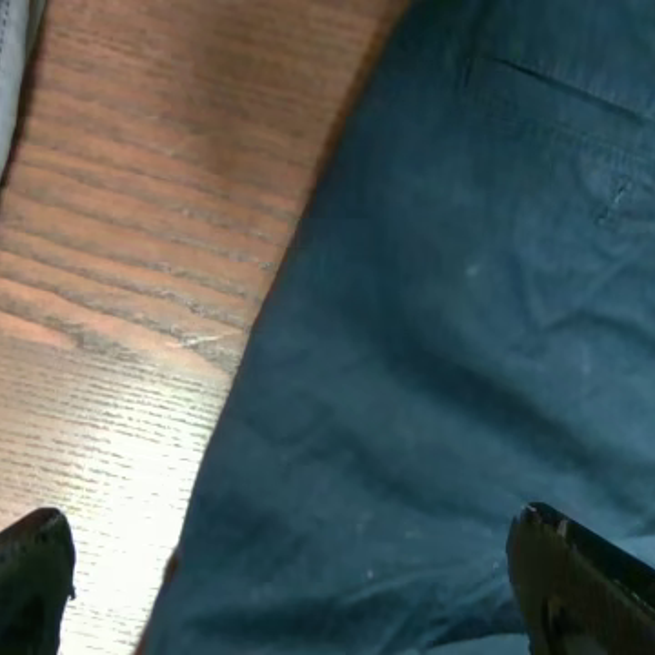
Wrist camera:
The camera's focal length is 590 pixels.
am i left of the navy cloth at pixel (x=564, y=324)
yes

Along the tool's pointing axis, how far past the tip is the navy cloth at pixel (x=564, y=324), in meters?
The approach depth from the fingertips to the navy cloth at pixel (x=564, y=324) is about 0.140 m.

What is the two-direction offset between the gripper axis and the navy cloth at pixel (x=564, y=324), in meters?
In the gripper's frame, pointing the fingers straight at the navy cloth at pixel (x=564, y=324) calls for a shift of 0.108 m right and 0.029 m down.

